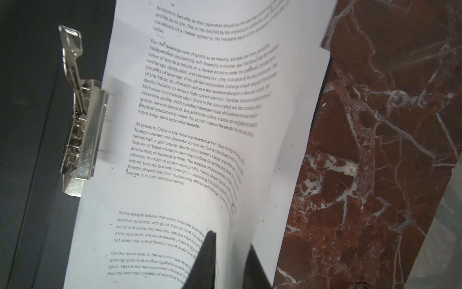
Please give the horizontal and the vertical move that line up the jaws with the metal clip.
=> Left by 11.3 cm and up by 2.3 cm.
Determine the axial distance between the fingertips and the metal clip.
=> Approx. 5.1 cm.
